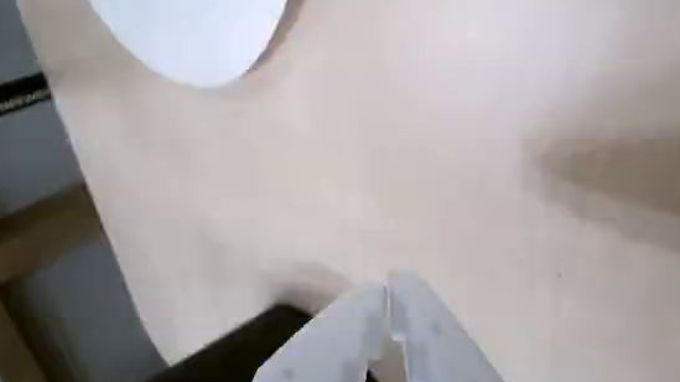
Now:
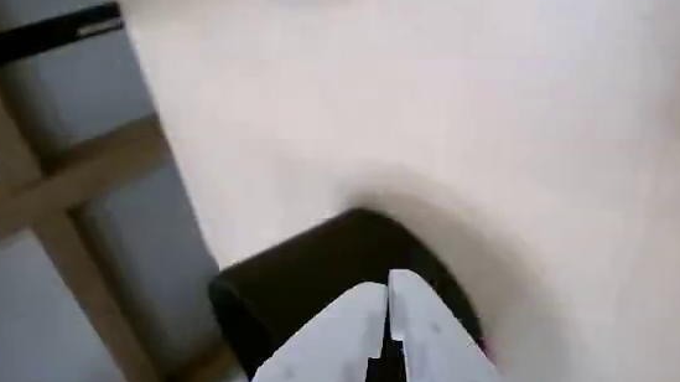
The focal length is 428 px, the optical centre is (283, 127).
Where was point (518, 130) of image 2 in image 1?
[428, 234]
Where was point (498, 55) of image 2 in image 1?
[401, 158]
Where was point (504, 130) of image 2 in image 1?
[416, 233]
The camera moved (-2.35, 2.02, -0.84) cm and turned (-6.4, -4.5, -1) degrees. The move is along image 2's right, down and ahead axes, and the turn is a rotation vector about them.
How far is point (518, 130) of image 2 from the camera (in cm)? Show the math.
In image 1: (428, 234)
Lens distortion: small
Without the rotation = (428, 234) rotated by (6.4, 4.5, 1) degrees = (461, 190)
Parallax in y = 190 − 130 = 60 px
Pixels from centre = 190 − 127 = 63 px
Depth = (focal length × move down − pixels from centre × move ahead) / parallax = (428 × 2.02 − 63 × (-0.84)) / 60 = (864.56 − (-52.92)) / 60 = 917.48 / 60 = 15.3 cm
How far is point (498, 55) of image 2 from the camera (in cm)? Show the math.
In image 1: (401, 158)
Lens distortion: small
Without the rotation = (401, 158) rotated by (6.4, 4.5, 1) degrees = (438, 113)
Parallax in x = 438 − 498 = -60 px
Pixels from centre = 438 − 283 = 155 px
Depth = (focal length × move right − pixels from centre × move ahead) / parallax = (428 × (-2.35) − 155 × (-0.84)) / (-60) = (-1005.8 − (-130.2)) / (-60) = -875.6 / (-60) = 14.6 cm
